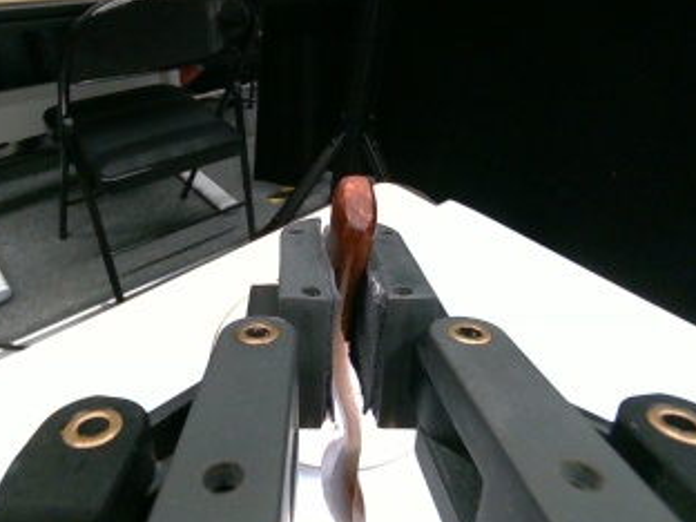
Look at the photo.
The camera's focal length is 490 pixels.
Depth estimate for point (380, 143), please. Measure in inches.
About 60.3 in.

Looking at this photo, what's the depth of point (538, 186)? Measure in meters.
1.214 m, roughly.

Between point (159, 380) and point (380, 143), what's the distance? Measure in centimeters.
127.7 cm

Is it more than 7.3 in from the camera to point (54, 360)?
yes

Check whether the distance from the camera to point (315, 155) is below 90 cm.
no

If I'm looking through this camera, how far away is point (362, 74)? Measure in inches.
Somewhere near 51.5 in.

